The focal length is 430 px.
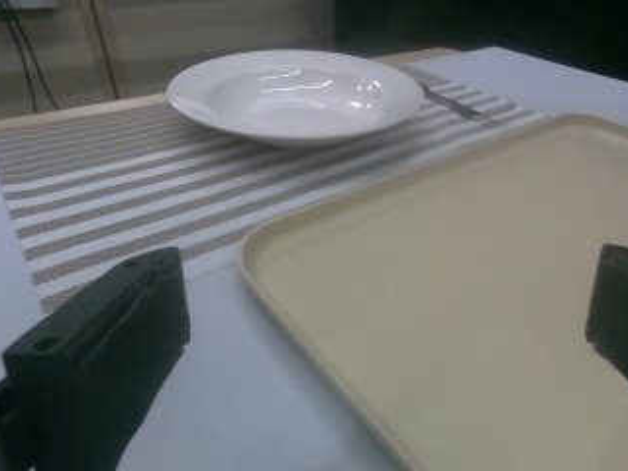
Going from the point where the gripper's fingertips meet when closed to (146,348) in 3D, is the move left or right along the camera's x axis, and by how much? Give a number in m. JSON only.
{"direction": "left", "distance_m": 0.047}

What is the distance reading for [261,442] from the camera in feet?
0.515

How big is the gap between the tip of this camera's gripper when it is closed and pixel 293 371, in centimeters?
8.9

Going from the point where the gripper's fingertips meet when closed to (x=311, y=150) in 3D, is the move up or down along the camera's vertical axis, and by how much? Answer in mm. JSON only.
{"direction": "up", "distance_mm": 76}

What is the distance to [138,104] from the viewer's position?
1.352ft

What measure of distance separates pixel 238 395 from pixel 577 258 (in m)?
0.202

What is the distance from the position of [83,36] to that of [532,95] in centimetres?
132.6

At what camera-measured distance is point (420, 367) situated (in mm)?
179

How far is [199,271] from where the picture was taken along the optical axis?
23.0 cm

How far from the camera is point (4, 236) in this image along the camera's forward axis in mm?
253

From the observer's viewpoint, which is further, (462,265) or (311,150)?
(311,150)

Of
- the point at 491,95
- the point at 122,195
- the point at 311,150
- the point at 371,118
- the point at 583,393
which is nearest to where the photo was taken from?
the point at 583,393

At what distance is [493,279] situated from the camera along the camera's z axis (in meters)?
0.222

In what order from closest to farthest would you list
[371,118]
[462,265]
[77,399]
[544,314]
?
[77,399] → [544,314] → [462,265] → [371,118]

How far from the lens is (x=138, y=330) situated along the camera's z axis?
0.075 meters

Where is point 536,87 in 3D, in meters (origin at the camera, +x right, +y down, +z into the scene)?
(0.270, -0.179, 0.495)

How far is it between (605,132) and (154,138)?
0.402 m

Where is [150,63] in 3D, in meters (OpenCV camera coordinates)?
(-0.543, -0.572, 1.454)

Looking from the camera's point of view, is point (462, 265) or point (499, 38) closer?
point (462, 265)

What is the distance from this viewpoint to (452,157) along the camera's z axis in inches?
12.33

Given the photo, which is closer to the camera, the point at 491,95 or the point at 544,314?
the point at 544,314

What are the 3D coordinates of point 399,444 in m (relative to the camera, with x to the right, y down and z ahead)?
(0.029, 0.071, 0.143)

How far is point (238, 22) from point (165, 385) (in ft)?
5.363

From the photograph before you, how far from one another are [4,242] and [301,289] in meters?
0.171

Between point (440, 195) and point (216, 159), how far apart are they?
0.167 m

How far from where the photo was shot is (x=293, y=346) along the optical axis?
7.57 inches

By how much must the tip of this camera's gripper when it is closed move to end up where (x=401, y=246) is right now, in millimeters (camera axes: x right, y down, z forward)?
(33, -1, 132)
